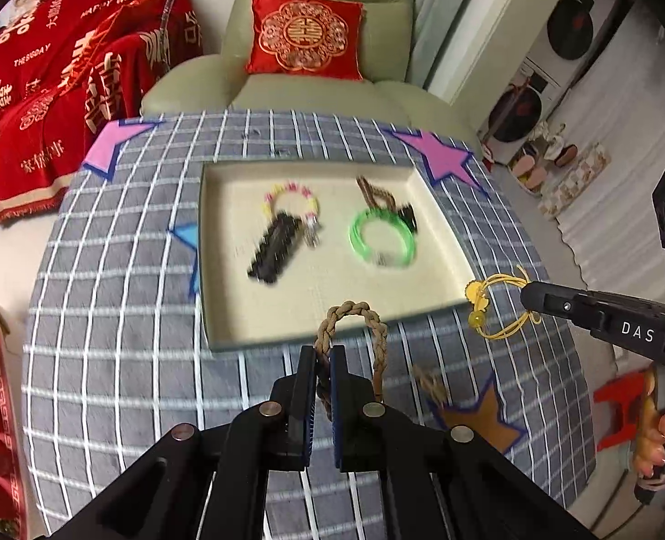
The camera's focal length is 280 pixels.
The point at (458, 81) — depth?
A) 305.8cm B) 170.1cm C) 549.7cm D) 94.6cm
Answer: D) 94.6cm
The point at (216, 317) — depth?
A) 56.3cm B) 35.9cm C) 88.2cm D) 22.9cm
Answer: D) 22.9cm
The point at (473, 294) — depth?
A) 19.3cm B) 9.0cm
Answer: A) 19.3cm
The point at (156, 455) — depth?
A) 2.7cm B) 4.7cm
Answer: B) 4.7cm
The point at (519, 430) — depth?
A) 5.4cm B) 24.5cm C) 11.5cm D) 52.0cm
Answer: B) 24.5cm
The point at (161, 284) — depth?
A) 23.4cm B) 12.1cm
Answer: A) 23.4cm
What depth would a depth sensor at the camera report for the point at (176, 64)?
A) 25.9cm B) 45.9cm C) 81.3cm
Answer: C) 81.3cm
